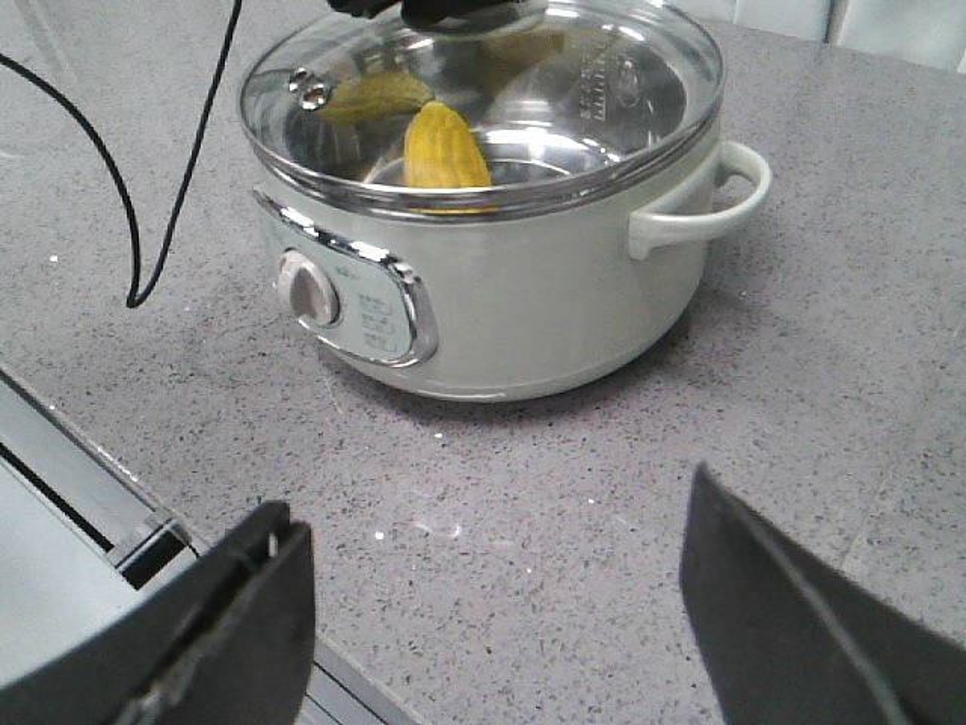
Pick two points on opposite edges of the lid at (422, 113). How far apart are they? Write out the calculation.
Real size: about 22.4 cm
Endpoints: (244, 123), (719, 99)
Size in pixels = sqrt((719 - 244)^2 + (123 - 99)^2) = 476 px
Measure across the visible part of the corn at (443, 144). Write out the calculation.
Real size: about 4.1 cm
Endpoints: (404, 146), (475, 143)
Size in pixels = sqrt((475 - 404)^2 + (146 - 143)^2) = 71 px
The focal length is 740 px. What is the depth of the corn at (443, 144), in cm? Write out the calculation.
Depth = focal length * real size / size in pixels = 740 * 4.1 / 71 = 42.7 cm
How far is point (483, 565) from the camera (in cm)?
34.1
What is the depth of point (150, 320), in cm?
47.6
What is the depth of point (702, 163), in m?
0.334
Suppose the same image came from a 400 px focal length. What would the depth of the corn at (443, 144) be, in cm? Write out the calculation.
Depth = focal length * real size / size in pixels = 400 * 4.1 / 71 = 23.1 cm
